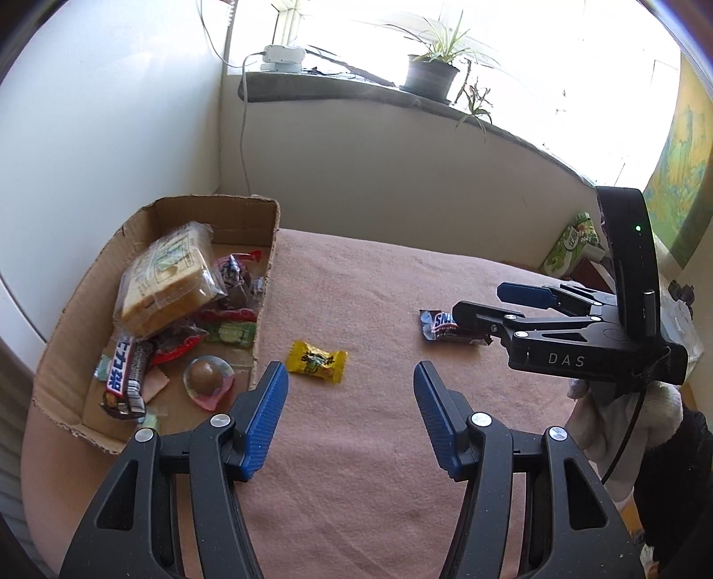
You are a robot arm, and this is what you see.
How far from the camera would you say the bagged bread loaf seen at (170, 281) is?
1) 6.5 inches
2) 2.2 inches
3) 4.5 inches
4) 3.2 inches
1
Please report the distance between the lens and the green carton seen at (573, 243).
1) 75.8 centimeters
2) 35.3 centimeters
1
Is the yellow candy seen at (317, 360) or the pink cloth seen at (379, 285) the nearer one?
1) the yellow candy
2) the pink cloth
1
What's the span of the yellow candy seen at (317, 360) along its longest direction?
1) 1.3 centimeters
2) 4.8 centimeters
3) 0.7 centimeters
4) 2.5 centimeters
2
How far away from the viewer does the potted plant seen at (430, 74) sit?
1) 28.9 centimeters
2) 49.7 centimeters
2
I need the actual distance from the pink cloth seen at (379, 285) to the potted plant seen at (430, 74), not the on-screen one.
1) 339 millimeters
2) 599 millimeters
2
